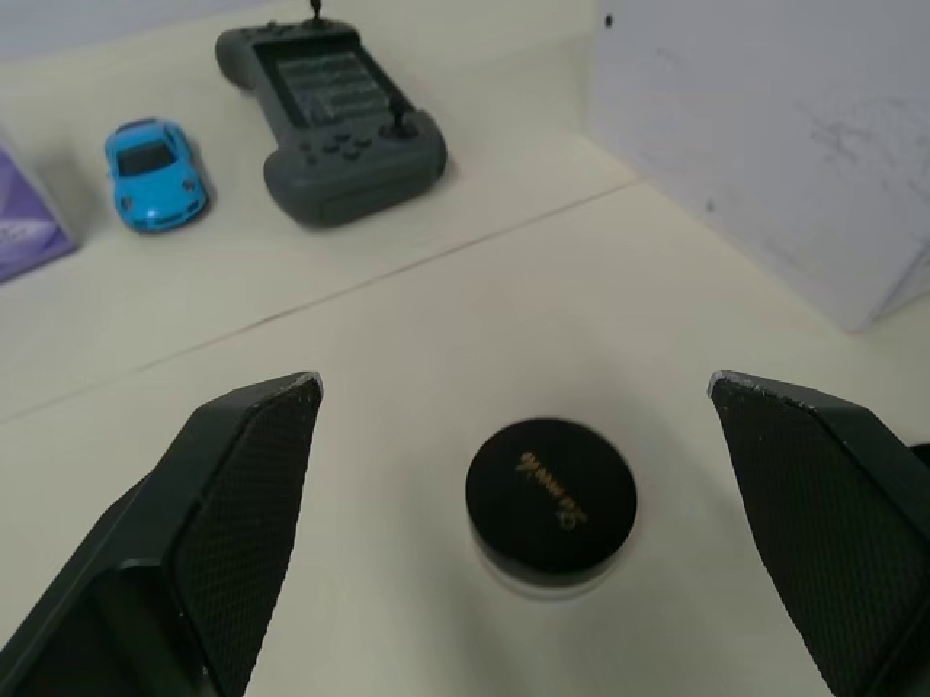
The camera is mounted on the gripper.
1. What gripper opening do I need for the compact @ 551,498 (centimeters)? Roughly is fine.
5
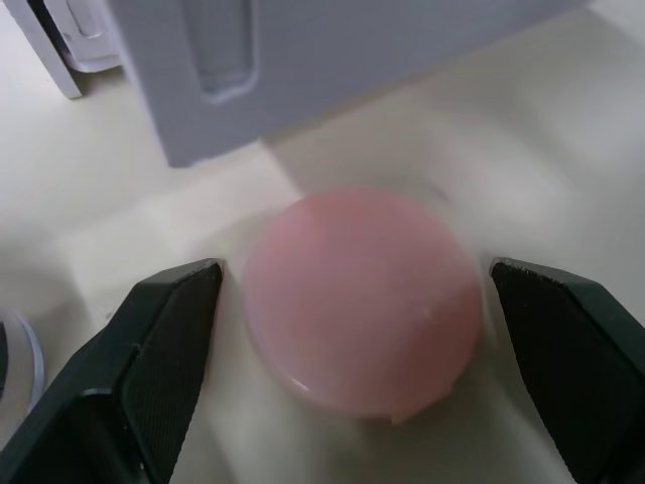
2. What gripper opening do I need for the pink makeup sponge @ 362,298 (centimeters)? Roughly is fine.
5
